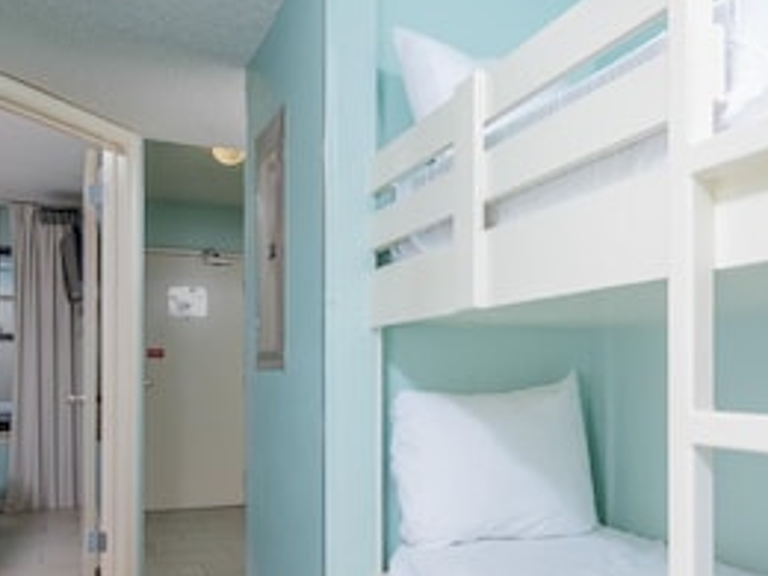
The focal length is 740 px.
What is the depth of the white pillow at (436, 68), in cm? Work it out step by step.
Edge pixels: (416, 31), (416, 120)
Actual size ≈ 20.3 cm
Size in the image = 120 − 31 = 89 px
Distance from the camera = focal length × actual size ÷ size in the image = 740 × 20.3 ÷ 89 = 168.8 cm
